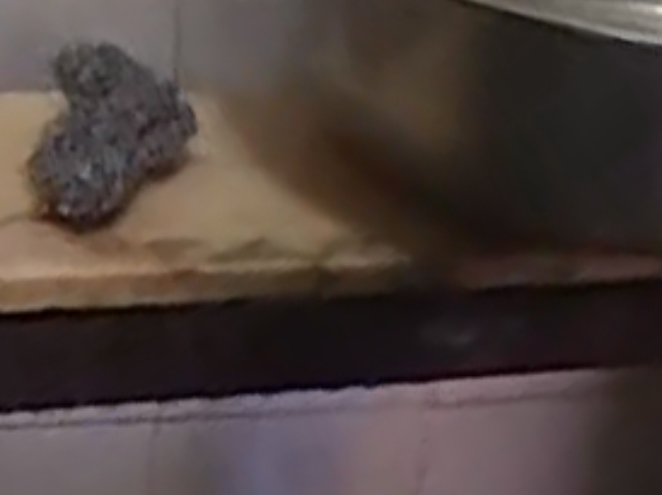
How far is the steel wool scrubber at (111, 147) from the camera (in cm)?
71.8
